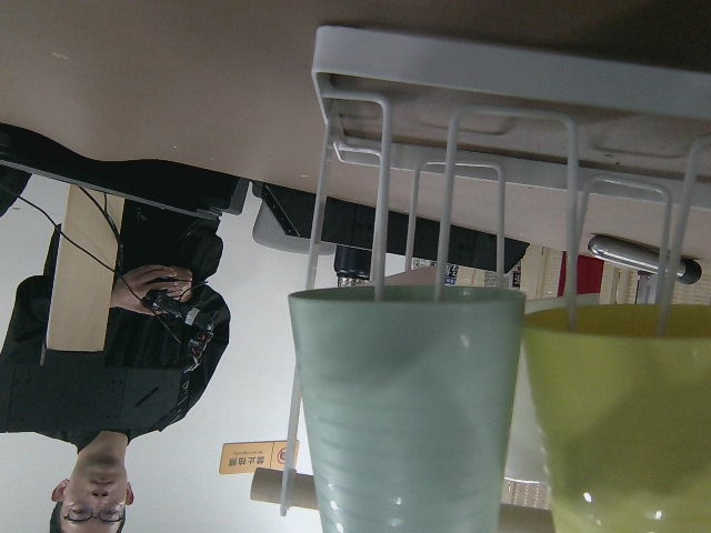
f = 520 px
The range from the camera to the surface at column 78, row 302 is 95.3 cm.
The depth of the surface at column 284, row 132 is 30.0 cm.
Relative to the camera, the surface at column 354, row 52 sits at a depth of 15.7 cm.
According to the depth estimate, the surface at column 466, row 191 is 40.4 cm from the camera.
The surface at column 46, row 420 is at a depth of 93.1 cm.
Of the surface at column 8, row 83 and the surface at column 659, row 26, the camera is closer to the surface at column 659, row 26.
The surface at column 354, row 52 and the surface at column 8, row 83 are 22.1 cm apart.
